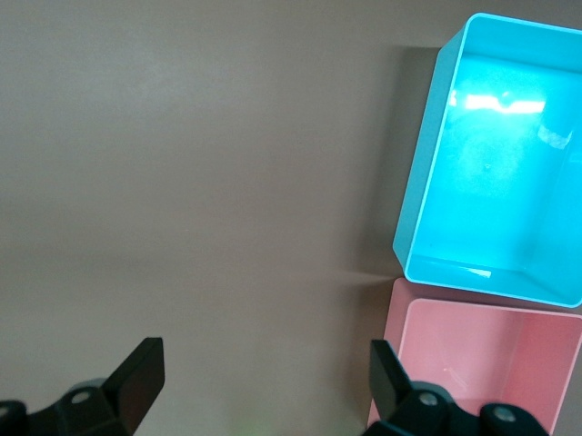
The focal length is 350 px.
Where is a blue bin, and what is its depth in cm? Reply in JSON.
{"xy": [489, 224], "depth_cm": 54.0}
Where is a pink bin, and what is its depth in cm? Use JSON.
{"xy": [489, 350], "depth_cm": 58.4}
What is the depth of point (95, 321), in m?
0.581
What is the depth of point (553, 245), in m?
0.509
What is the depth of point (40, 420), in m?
0.103
